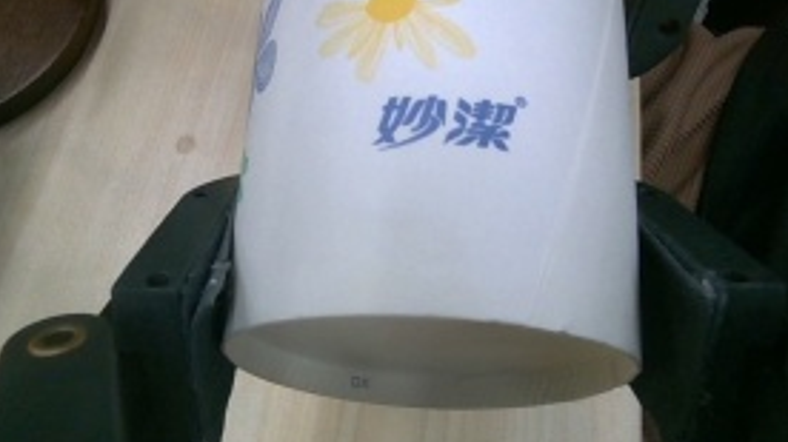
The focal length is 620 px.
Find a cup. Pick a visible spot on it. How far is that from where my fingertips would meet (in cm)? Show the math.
Where the fingertips would meet: at (413, 221), depth ~ 11.4 cm
Cup: at (426, 124), depth ~ 6.2 cm
Ahead = object depth - fingertip depth = 6.2 - 11.4 = -5.2 cm
Right of the fingertips ~ -0.3 cm
Down from the fingertips ~ -1.3 cm
Straight-line distance = sqrt(ahead**2 + right**2 + down**2) = sqrt((-5.2)**2 + (-0.3)**2 + (-1.3)**2) = 5.4 cm
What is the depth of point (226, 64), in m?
0.211
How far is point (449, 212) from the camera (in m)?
0.059
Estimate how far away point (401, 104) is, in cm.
6.3
